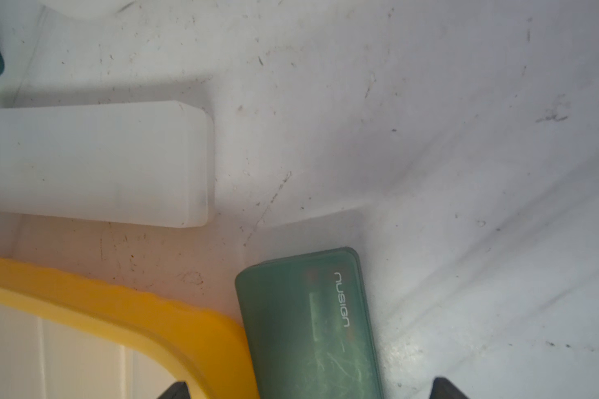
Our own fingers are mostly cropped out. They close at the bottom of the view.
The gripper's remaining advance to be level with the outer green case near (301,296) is 5.5 centimeters.
